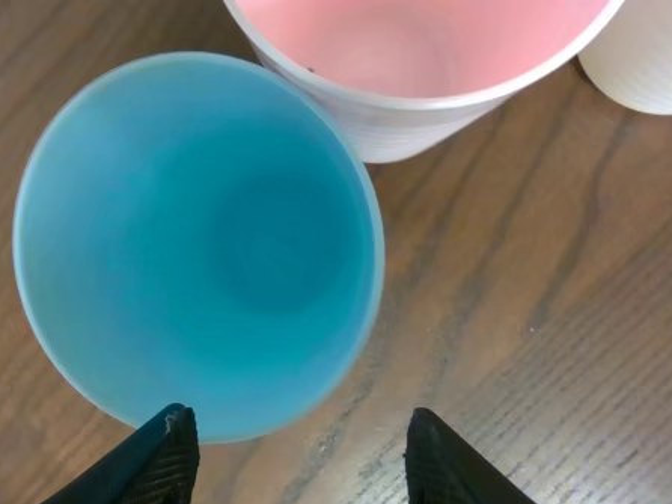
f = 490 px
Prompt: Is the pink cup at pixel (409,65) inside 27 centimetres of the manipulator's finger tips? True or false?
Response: true

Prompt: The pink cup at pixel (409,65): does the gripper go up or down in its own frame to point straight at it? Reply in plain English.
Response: In the gripper's frame, pointing straight at the pink cup at pixel (409,65) requires the gripper to move up.

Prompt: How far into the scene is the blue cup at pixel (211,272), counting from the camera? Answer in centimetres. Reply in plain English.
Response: Roughly 16.8 centimetres.

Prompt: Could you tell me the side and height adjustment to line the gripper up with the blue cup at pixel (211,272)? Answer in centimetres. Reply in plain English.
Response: The offset is 2.9 centimetres left and 0.1 centimetres up.

